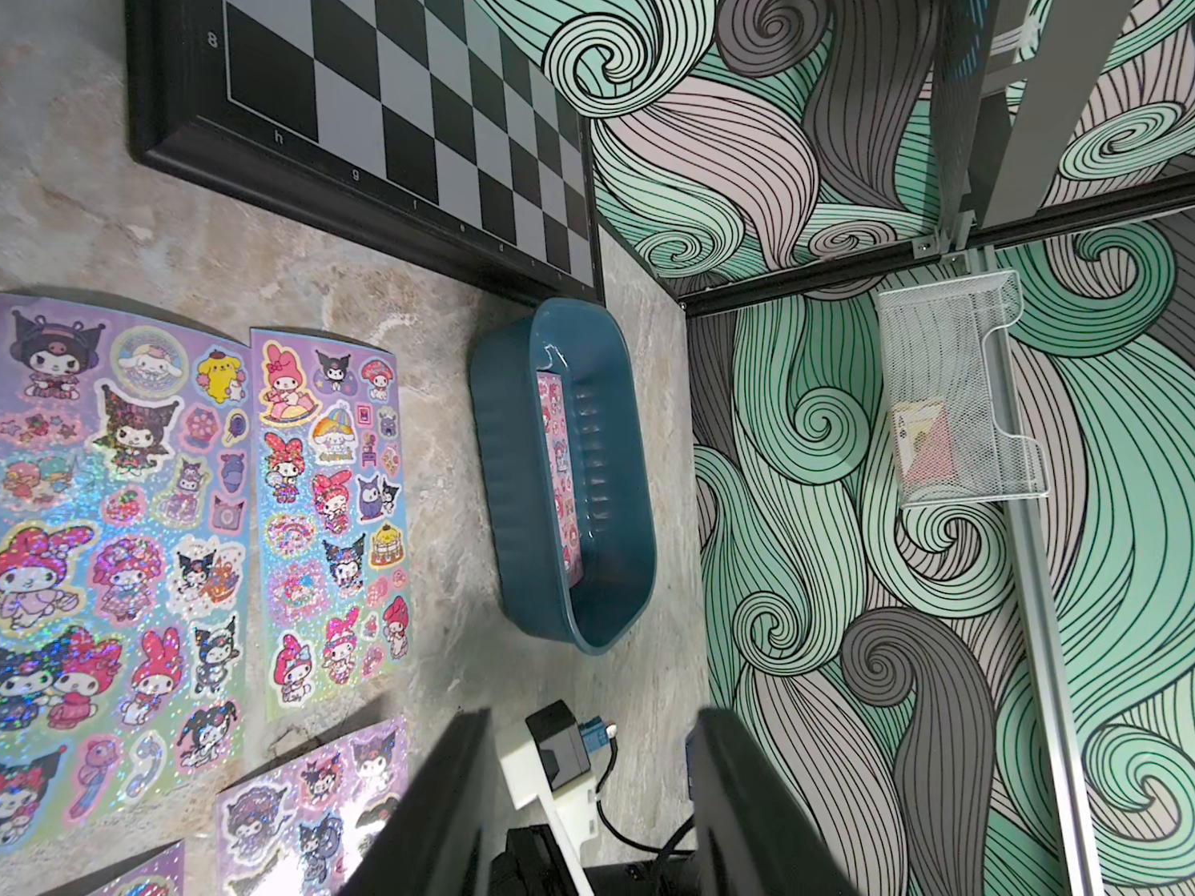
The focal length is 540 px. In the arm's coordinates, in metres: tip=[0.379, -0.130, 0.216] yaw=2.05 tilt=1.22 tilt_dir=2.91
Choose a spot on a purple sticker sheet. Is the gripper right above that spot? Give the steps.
Purple sticker sheet: at (303, 821)
Spot straight below the gripper: (93, 674)
Gap right in the image ≈ 0.096 m
Gap up in the image ≈ -0.066 m
Image right, in the arm's axes = (cos(yaw), sin(yaw)) = (cos(2.05), sin(2.05)) = (-0.461, 0.887)
Image up, in the arm's axes = (-sin(yaw), cos(yaw)) = (-0.887, -0.461)
Move = gap right * image right + gap up * image up = 0.096 * (-0.461, 0.887) + (-0.066) * (-0.887, -0.461) = (0.014, 0.116) m
New position = tip + move = (0.379, -0.130) + (0.014, 0.116) = (0.393, -0.014) m
Length of the move = sqrt(0.014^2 + 0.116^2) = 0.117 m
Lined up (within 0.02 m)? 0.117 >= 0.02, so no
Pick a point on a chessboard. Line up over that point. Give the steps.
Chessboard: at (335, 93)
Spot straight below the gripper: (93, 674)
Gap right in the image ≈ 0.021 m
Gap up in the image ≈ 0.251 m
Image right, in the arm's axes = (cos(yaw), sin(yaw)) = (cos(2.05), sin(2.05)) = (-0.461, 0.887)
Image up, in the arm's axes = (-sin(yaw), cos(yaw)) = (-0.887, -0.461)
Move = gap right * image right + gap up * image up = 0.021 * (-0.461, 0.887) + 0.251 * (-0.887, -0.461) = (-0.232, -0.097) m
New position = tip + move = (0.379, -0.130) + (-0.232, -0.097) = (0.147, -0.227) m
Length of the move = sqrt((-0.232)^2 + (-0.097)^2) = 0.251 m
Lined up to begin with (within 0.02 m)? 0.251 >= 0.02, so no
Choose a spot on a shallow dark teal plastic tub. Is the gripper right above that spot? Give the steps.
Shallow dark teal plastic tub: at (570, 340)
Spot straight below the gripper: (93, 674)
Gap right in the image ≈ 0.269 m
Gap up in the image ≈ 0.236 m
Image right, in the arm's axes = (cos(yaw), sin(yaw)) = (cos(2.05), sin(2.05)) = (-0.461, 0.887)
Image up, in the arm's axes = (-sin(yaw), cos(yaw)) = (-0.887, -0.461)
Move = gap right * image right + gap up * image up = 0.269 * (-0.461, 0.887) + 0.236 * (-0.887, -0.461) = (-0.333, 0.130) m
New position = tip + move = (0.379, -0.130) + (-0.333, 0.130) = (0.046, 0.000) m
Length of the move = sqrt((-0.333)^2 + 0.130^2) = 0.357 m
Lined up (within 0.02 m)? 0.357 >= 0.02, so no
